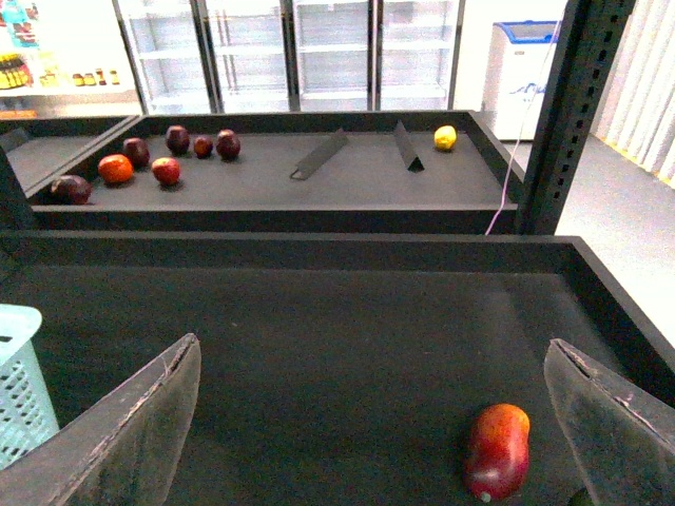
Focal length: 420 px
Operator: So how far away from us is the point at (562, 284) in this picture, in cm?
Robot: about 78.0 cm
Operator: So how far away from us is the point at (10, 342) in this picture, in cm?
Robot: about 40.1 cm
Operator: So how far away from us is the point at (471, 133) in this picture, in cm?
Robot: about 141.0 cm
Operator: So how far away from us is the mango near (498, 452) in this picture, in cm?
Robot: about 44.6 cm
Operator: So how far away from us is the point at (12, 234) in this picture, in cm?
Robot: about 84.1 cm
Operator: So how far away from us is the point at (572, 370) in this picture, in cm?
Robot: about 9.0 cm
